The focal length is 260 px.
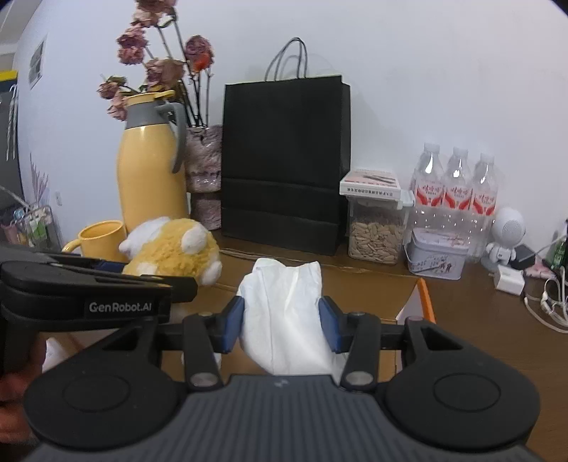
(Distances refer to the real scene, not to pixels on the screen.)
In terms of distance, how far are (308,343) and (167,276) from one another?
9.9 centimetres

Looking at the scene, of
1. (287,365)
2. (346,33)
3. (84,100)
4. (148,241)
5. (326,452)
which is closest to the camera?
(326,452)

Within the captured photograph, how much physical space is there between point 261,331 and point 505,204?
58.7 centimetres

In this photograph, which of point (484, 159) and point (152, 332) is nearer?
point (152, 332)

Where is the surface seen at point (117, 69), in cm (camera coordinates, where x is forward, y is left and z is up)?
(68.2, 60.7, 61.1)

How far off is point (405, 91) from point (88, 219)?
53.94 inches

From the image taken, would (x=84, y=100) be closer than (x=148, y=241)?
No

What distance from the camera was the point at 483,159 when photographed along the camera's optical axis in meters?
0.40

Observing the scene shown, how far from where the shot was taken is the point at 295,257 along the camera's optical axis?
48.9cm

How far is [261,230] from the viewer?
537mm

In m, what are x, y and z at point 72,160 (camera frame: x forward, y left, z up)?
(0.964, 1.043, 0.379)

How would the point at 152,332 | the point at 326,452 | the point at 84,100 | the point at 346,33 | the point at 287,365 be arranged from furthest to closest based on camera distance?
the point at 84,100
the point at 346,33
the point at 287,365
the point at 152,332
the point at 326,452

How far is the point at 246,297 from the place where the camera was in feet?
0.43

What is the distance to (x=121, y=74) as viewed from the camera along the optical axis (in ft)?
2.23

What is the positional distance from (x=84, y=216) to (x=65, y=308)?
53.44 inches

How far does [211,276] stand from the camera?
20.2 centimetres

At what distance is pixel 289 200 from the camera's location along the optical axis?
494mm

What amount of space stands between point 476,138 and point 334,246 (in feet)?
1.24

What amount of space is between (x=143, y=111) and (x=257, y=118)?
0.710 feet

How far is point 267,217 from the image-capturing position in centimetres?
52.3

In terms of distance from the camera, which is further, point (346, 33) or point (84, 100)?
point (84, 100)

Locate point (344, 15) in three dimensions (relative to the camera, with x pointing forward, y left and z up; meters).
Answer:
(0.410, -0.130, 0.477)

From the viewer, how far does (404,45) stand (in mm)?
394
